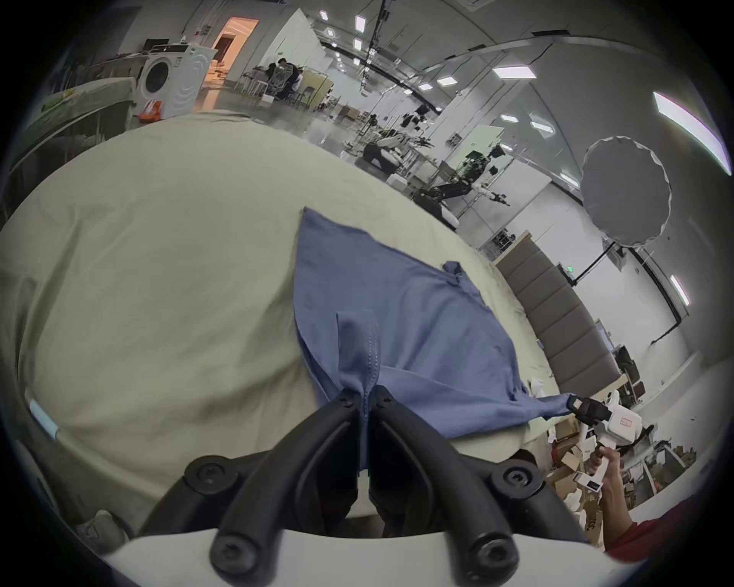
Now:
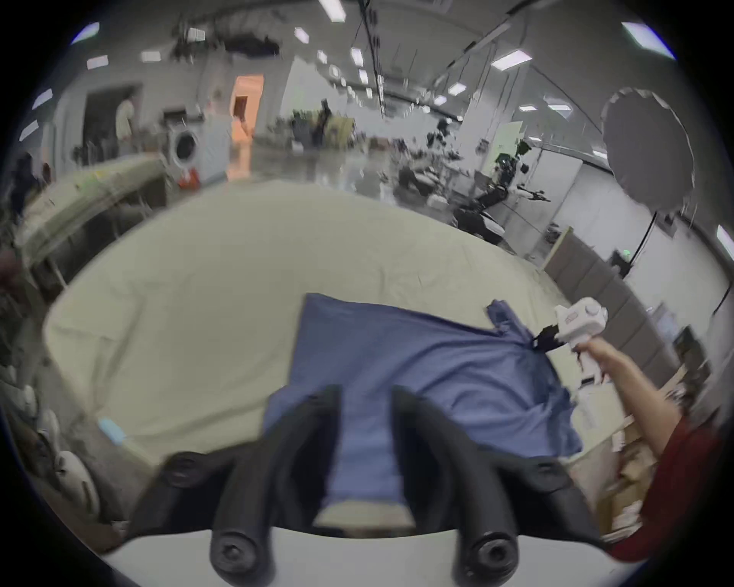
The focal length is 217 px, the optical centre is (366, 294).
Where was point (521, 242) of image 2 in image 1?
[472, 237]
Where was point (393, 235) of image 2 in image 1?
[364, 197]
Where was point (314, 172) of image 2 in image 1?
[277, 126]
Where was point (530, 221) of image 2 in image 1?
[486, 219]
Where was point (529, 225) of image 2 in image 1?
[483, 223]
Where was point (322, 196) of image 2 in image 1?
[296, 144]
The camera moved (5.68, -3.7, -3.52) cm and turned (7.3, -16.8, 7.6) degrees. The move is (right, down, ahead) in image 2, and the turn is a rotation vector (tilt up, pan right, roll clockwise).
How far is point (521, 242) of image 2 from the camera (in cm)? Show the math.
Match in image 1: (472, 237)
Lens distortion: too large to triangulate
Depth by eye ≈ 257.9 cm
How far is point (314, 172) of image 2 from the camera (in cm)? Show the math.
Match in image 1: (277, 126)
Lens distortion: too large to triangulate
Depth by eye ≈ 255.3 cm
